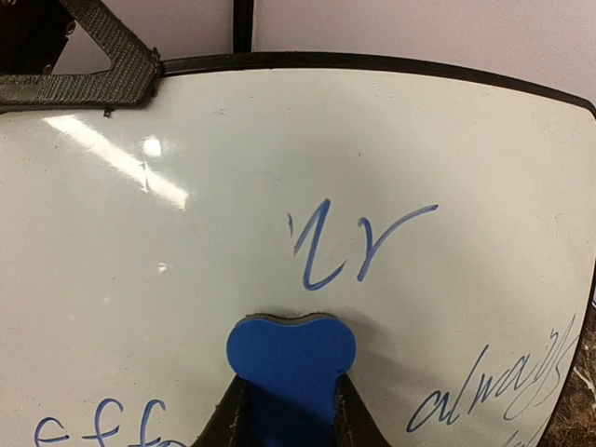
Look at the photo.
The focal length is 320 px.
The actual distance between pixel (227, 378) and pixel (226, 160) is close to 0.074 meters.
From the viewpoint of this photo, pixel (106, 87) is 0.079 meters away.
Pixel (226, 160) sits 0.095 meters from the camera.
